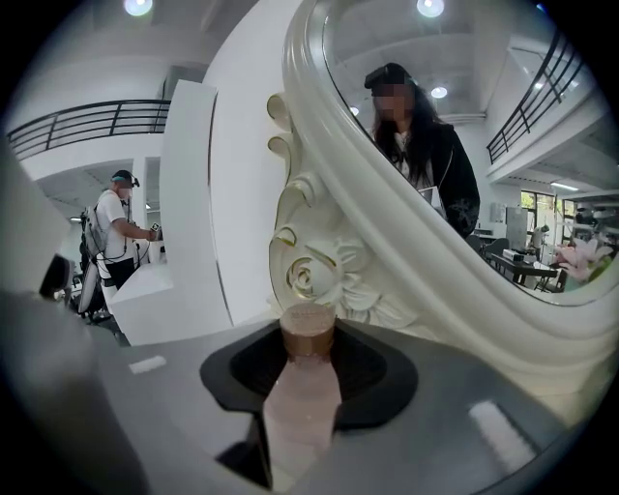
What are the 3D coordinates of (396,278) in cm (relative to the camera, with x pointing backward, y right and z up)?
(-9.2, 6.0, -2.3)

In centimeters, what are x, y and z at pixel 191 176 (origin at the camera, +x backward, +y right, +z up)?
(-55.4, -57.8, 34.0)

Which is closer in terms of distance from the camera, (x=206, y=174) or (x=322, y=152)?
(x=322, y=152)

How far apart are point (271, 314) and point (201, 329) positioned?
767 mm

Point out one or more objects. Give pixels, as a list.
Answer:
- small container (305, 393)
- ornate oval mirror (417, 252)

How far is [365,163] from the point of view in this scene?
8.8cm

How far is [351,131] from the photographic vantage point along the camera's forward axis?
9.0 centimetres

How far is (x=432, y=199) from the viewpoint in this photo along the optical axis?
0.082 metres

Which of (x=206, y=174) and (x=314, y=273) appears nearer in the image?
(x=314, y=273)

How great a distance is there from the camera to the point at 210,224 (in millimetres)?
657

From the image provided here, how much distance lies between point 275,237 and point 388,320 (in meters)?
0.151

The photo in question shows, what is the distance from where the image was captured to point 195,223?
0.604m

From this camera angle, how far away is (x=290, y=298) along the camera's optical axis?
17.3 cm

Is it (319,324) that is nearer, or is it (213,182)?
(319,324)

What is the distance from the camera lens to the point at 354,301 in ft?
0.395

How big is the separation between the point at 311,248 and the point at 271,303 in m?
0.137

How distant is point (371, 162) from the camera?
85 millimetres

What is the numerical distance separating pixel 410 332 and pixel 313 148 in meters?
0.171
